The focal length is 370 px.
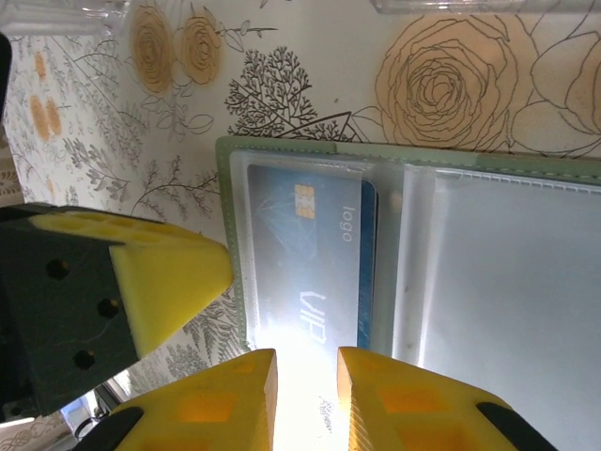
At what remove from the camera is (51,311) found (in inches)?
4.07

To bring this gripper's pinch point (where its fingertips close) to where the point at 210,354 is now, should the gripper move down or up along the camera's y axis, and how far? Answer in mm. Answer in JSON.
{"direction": "down", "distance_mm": 44}

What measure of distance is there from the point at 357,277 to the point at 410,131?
0.05m

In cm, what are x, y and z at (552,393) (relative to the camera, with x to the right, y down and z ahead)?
(6.1, 4.1, 8.8)

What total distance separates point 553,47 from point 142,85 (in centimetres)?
18.3

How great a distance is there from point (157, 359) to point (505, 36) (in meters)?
0.30

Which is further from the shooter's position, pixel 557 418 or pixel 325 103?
pixel 325 103

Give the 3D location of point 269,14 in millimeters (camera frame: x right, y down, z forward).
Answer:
(-11, -72, 124)

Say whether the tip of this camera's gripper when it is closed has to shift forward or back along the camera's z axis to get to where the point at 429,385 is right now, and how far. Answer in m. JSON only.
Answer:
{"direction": "back", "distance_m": 0.024}

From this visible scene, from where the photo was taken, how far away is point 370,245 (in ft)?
0.36

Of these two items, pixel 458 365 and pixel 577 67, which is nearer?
pixel 577 67

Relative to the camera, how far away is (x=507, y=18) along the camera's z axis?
0.265 feet

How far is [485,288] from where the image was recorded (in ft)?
0.30

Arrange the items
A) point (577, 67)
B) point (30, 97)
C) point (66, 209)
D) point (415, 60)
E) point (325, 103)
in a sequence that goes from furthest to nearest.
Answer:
point (30, 97) → point (66, 209) → point (325, 103) → point (415, 60) → point (577, 67)

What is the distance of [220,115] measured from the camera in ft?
0.51

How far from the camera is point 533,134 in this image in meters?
0.08

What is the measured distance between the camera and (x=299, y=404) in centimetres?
17.5

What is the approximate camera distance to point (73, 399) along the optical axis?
0.355 ft

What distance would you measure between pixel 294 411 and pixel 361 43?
0.16 m

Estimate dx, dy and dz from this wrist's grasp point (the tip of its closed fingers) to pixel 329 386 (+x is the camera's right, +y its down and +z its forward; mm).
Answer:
(9, 30, 56)

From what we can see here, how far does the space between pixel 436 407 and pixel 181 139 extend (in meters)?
0.16

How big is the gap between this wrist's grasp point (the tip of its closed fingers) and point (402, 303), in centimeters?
3.5

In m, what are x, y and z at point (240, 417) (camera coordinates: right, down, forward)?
(-0.010, 0.032, 0.060)

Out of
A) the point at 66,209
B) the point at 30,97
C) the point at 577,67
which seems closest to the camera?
the point at 577,67

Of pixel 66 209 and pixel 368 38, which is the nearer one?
pixel 368 38

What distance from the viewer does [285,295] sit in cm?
14.3

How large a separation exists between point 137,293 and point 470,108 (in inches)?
4.08
